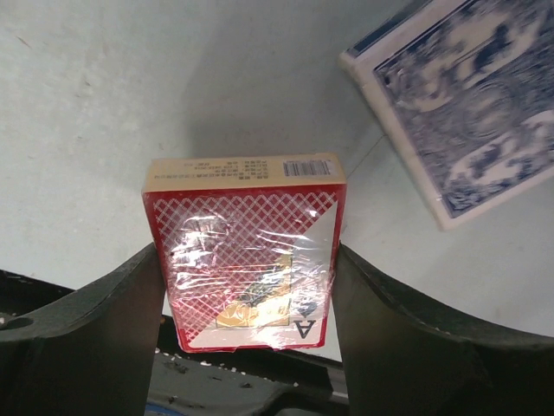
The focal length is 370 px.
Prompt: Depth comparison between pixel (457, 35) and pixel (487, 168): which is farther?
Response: Pixel (487, 168)

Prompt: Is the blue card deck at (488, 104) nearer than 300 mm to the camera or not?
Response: Yes

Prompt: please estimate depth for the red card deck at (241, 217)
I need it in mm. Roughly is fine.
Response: 122 mm

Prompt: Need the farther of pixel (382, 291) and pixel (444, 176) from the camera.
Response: Pixel (444, 176)

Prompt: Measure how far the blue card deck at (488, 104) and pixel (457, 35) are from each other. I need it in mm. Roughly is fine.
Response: 29 mm

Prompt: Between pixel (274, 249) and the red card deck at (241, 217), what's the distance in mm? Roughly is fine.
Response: 18 mm

